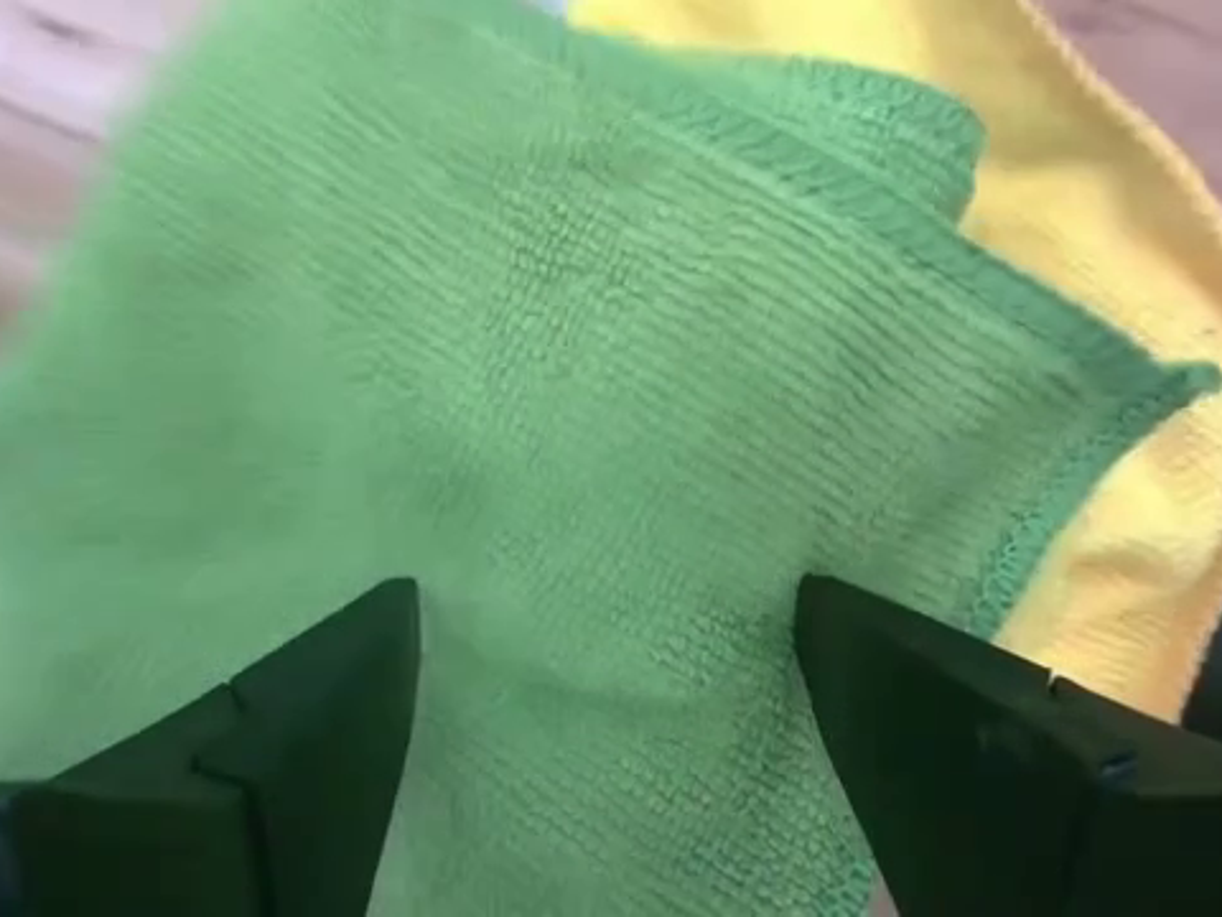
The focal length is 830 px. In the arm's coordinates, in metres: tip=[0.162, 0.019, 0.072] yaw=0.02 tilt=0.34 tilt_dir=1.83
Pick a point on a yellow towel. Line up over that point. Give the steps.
Yellow towel: at (1157, 523)
Where the gripper would land: (610, 601)
Offset right in the image ≈ 0.077 m
Offset up in the image ≈ 0.009 m
Image right, in the arm's axes = (cos(yaw), sin(yaw)) = (cos(0.02), sin(0.02)) = (1.000, 0.020)
Image up, in the arm's axes = (-sin(yaw), cos(yaw)) = (-0.020, 1.000)
Move = offset right × image right + offset up × image up = 0.077 × (1.000, 0.020) + 0.009 × (-0.020, 1.000) = (0.077, 0.011) m
New position = tip + move = (0.162, 0.019) + (0.077, 0.011) = (0.239, 0.030) m
Distance to move = √(0.077² + 0.011²) = 0.078 m
Lined up before moving (within 0.02 m)? 0.078 ≥ 0.02, so no
